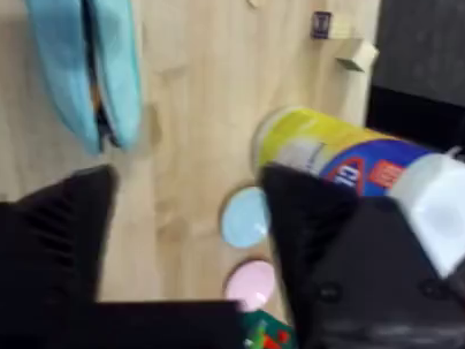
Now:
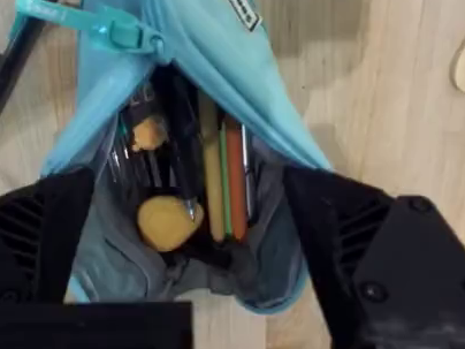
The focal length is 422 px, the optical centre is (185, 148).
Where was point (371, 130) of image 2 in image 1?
[206, 32]
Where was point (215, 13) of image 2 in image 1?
out of view
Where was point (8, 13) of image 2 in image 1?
out of view
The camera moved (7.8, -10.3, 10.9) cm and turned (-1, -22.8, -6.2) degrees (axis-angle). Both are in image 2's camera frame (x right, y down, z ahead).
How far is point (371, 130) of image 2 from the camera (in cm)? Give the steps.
Match in image 1: (206, 32)
Lens distortion: small
Corrected for the turn = (206, 32) rotated by (1, 22.8, 6.2) degrees = (403, 23)
Parallax in y = 23 - 130 = -107 px
Pixels from centre = 23 - 148 = -125 px
Depth = (focal length · move down - pixels from centre · move ahead) / parallax = (422 · (-10.3) - (-125) · 10.9) / (-107) = (-4346.6 - (-1362.5)) / (-107) = -2984.1 / (-107) = 27.9 cm
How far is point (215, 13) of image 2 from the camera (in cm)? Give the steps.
Match in image 1: out of view, so can't triangulate
Depth by eye ≈ 20.9 cm
